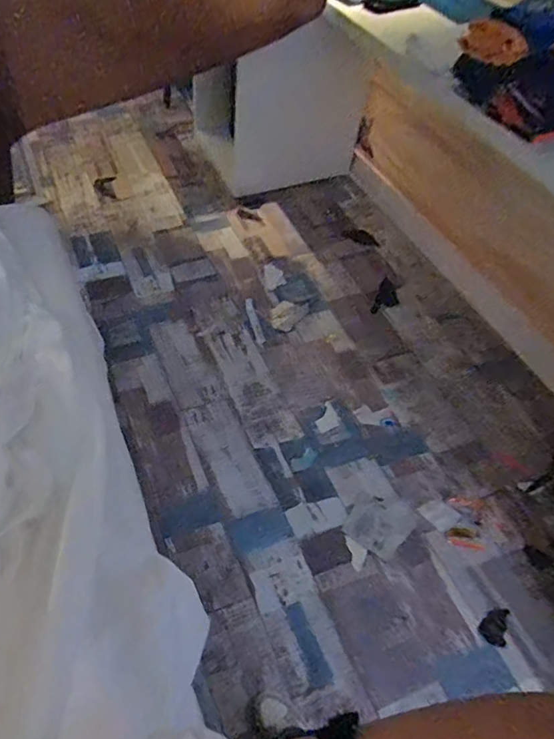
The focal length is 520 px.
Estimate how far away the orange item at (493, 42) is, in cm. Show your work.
Edge pixels: (458, 43), (528, 44)
Actual span ≈ 18.2 cm
Span in pixels = sqrt((528 - 458)^2 + (44 - 43)^2) = 70 px
Distance = focal length * actual span / span in pixels = 520 * 18.2 / 70 = 135.2 cm
